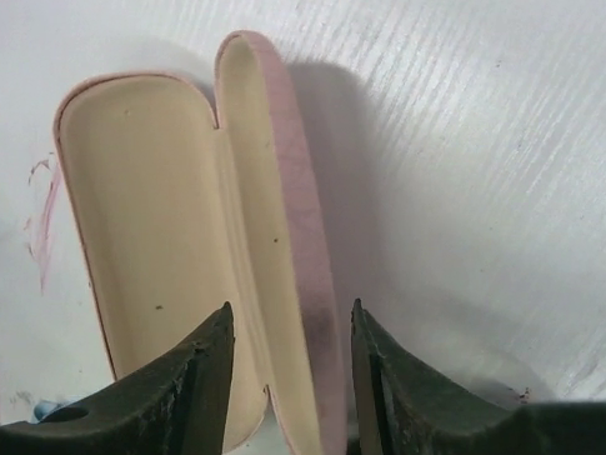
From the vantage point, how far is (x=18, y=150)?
262 mm

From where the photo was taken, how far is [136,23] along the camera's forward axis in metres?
0.22

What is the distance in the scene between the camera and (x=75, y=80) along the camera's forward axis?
23.7cm

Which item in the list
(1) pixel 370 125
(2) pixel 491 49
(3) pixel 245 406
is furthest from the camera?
(3) pixel 245 406

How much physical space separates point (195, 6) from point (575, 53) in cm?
14.2

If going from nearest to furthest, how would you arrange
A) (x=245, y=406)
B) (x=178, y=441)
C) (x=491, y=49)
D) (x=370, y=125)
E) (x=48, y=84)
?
(x=178, y=441) < (x=491, y=49) < (x=370, y=125) < (x=245, y=406) < (x=48, y=84)

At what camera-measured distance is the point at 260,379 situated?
20.3 centimetres

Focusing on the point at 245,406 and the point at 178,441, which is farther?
the point at 245,406

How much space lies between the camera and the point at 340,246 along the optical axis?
0.19 metres

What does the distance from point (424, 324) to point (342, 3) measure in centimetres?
12.1

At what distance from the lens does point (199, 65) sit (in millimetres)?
207

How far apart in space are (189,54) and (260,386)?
0.14m

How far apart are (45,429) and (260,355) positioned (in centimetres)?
13.8

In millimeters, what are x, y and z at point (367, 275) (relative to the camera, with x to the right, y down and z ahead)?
(25, 19, 191)

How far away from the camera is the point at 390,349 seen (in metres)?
0.11

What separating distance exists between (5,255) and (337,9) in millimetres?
231

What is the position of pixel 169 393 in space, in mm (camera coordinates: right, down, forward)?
(-23, 29, 84)

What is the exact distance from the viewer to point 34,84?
24.9cm

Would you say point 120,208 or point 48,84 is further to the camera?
point 48,84

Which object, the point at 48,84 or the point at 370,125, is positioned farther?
the point at 48,84

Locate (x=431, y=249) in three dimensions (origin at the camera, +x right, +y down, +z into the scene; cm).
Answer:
(4.7, 0.8, 17.8)

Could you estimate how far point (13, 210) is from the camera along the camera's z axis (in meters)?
0.27

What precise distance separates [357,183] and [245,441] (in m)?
0.12
